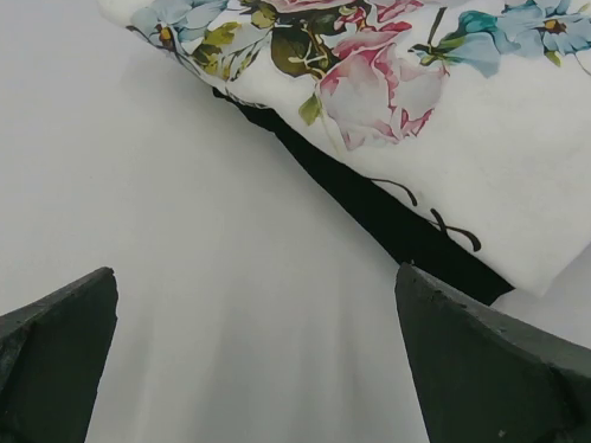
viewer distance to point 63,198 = 27.5 cm
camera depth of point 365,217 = 22.2 cm
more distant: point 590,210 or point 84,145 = point 84,145
